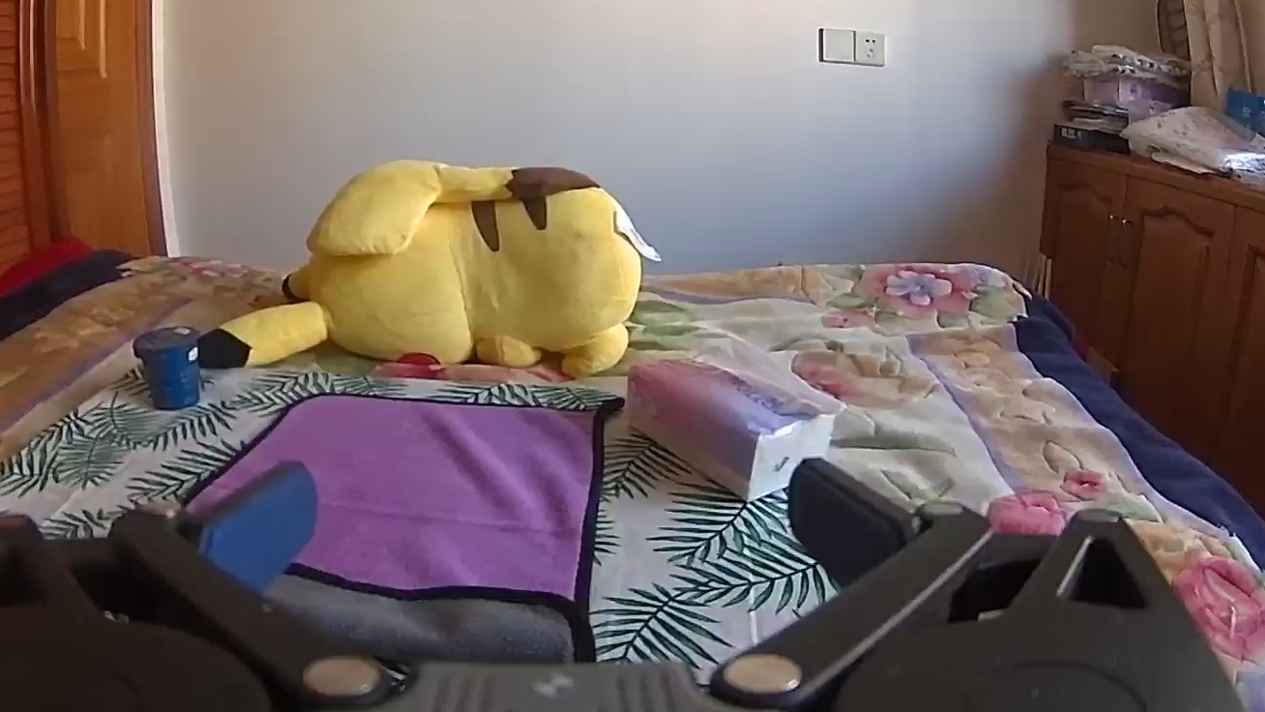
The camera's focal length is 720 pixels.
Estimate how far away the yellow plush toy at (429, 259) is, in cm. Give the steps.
Real size ≈ 20.9 cm
Edges: (427, 353), (432, 163)
Apparent size = √((432 − 427)² + (353 − 163)²) = 190 px
Depth = focal length × real size ÷ apparent size = 720 × 20.9 ÷ 190 = 79.2 cm
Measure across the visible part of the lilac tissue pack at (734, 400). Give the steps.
Real size ≈ 10.2 cm
Edges: (692, 465), (766, 354)
Apparent size = √((766 − 692)² + (465 − 354)²) = 133 px
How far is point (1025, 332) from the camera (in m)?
0.792
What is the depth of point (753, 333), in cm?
84.9
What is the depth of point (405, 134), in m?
1.754
